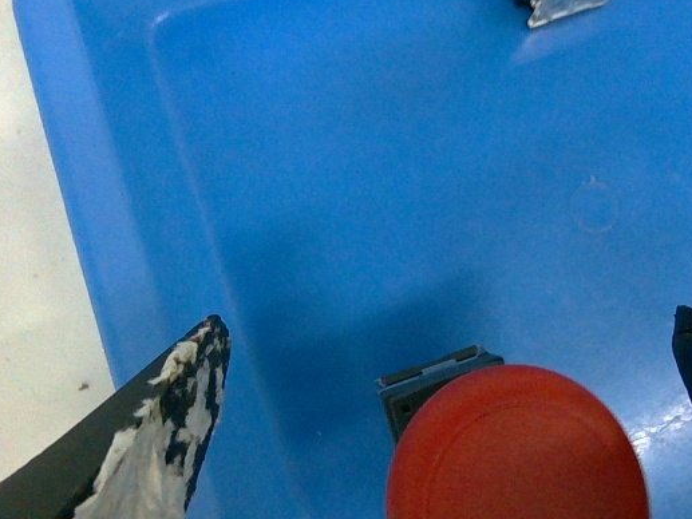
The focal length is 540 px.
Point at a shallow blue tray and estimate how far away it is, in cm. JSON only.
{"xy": [90, 145], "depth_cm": 12.0}
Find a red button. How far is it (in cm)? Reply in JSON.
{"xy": [514, 451], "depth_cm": 7.4}
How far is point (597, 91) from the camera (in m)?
0.174
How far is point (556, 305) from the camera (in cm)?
15.3
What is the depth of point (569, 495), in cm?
7.3
